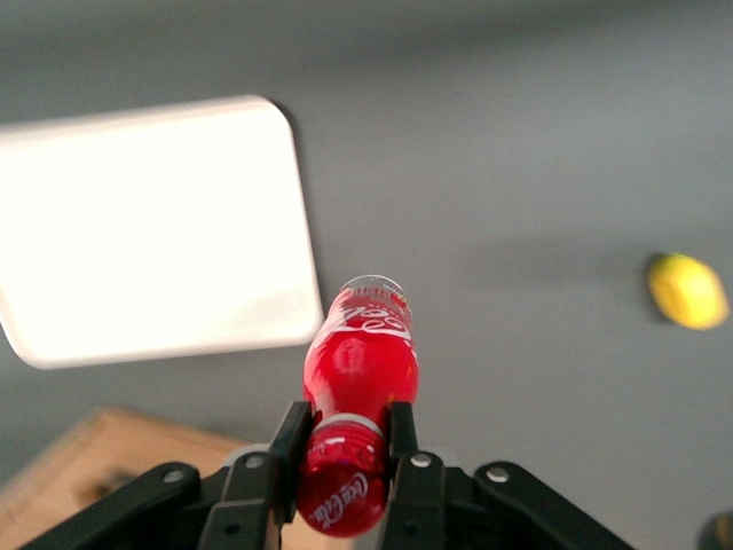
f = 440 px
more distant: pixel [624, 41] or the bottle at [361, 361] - pixel [624, 41]
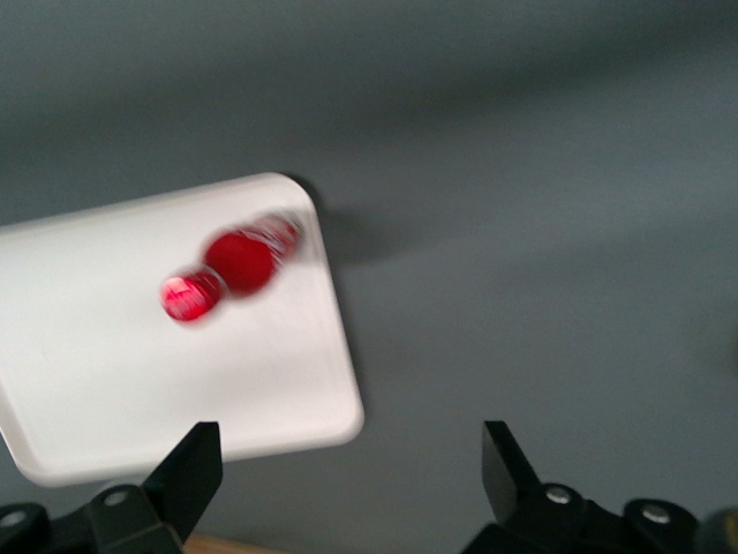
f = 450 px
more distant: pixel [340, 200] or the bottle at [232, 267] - pixel [340, 200]
